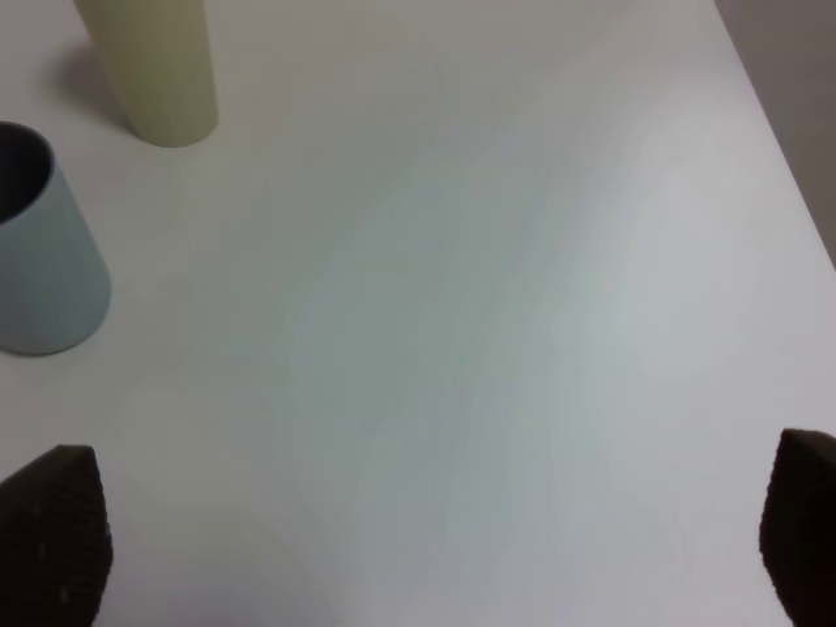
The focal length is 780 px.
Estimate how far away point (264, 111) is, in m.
0.464
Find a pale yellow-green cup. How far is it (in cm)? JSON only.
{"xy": [152, 42], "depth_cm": 37.0}
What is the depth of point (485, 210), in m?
0.426
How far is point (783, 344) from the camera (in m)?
0.388
